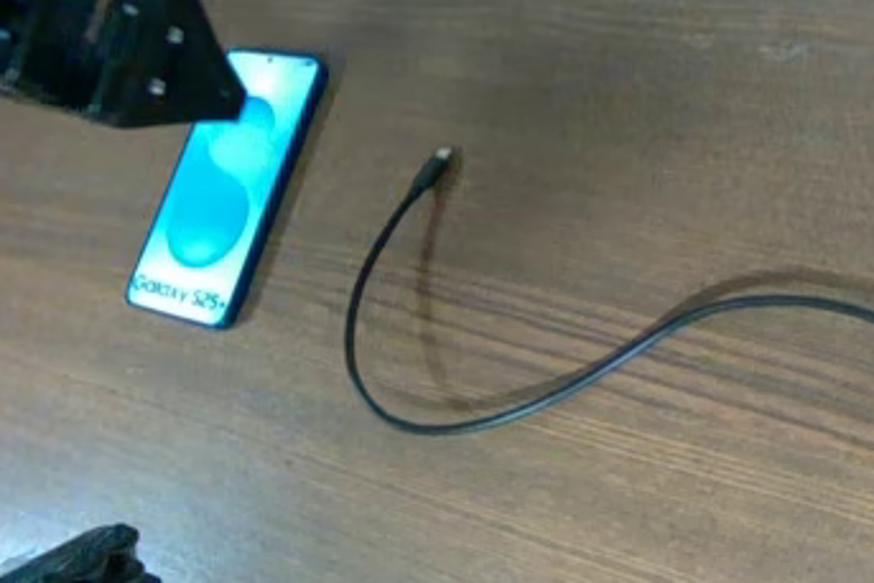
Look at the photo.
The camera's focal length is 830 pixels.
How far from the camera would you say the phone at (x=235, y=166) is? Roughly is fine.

Approximately 45 centimetres.

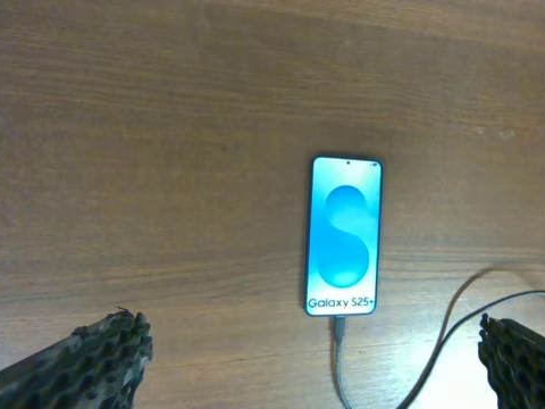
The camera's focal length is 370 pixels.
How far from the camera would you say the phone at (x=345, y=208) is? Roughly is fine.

Approximately 37 centimetres.

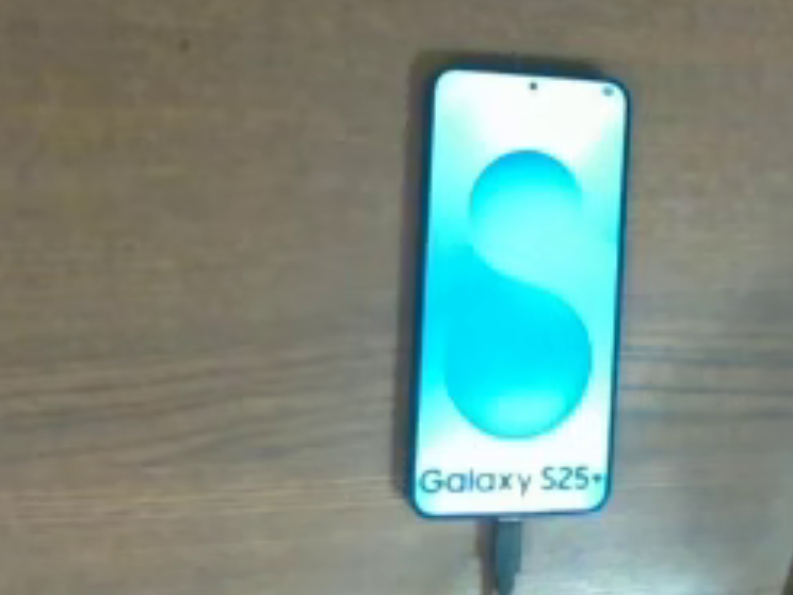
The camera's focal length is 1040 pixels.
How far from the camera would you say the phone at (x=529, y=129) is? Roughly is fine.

Approximately 37 centimetres.

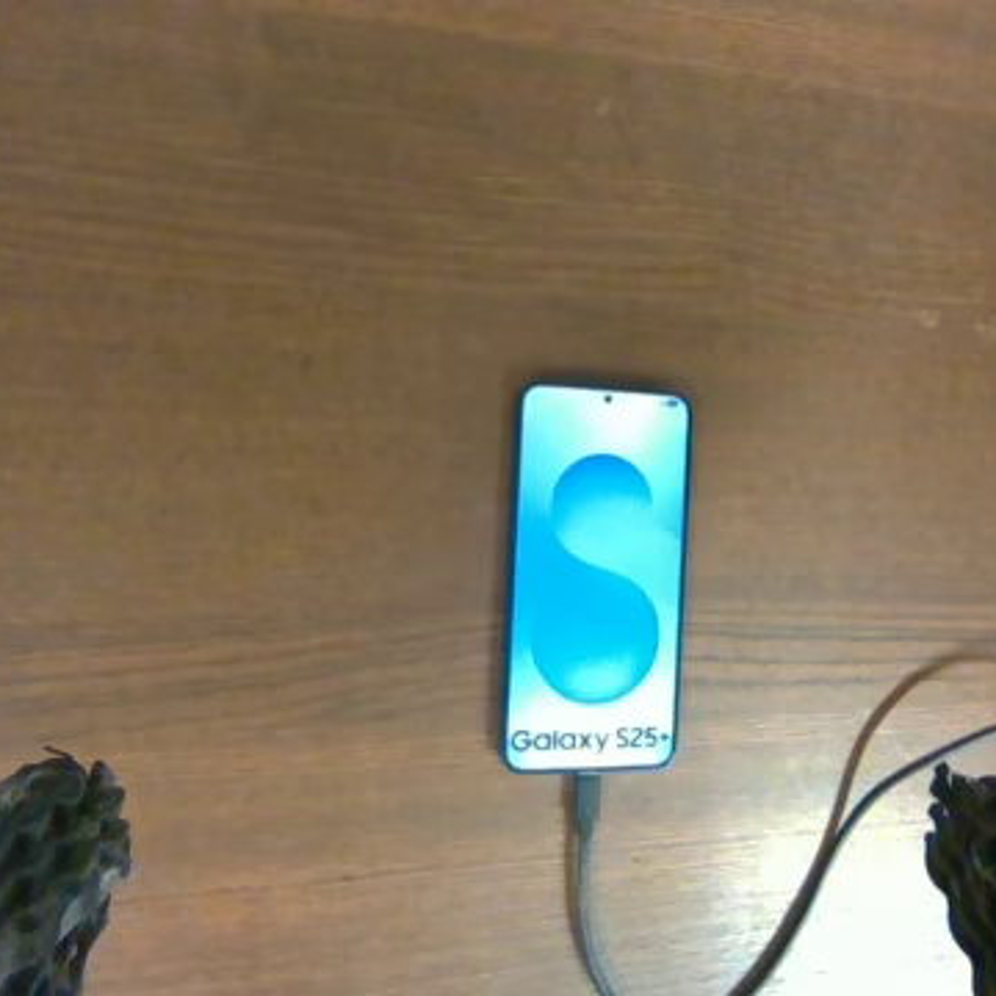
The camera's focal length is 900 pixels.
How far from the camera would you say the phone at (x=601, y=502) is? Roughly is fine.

Approximately 37 centimetres.

